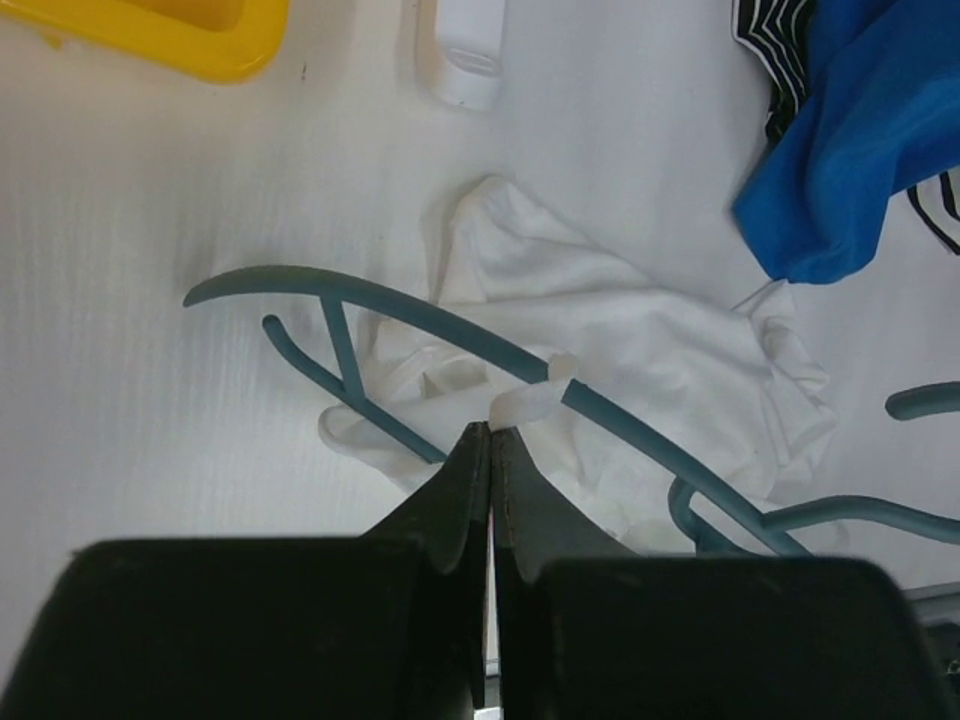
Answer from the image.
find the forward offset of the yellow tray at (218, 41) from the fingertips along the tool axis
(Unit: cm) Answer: 8.8 cm
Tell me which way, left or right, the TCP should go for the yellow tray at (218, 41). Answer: left
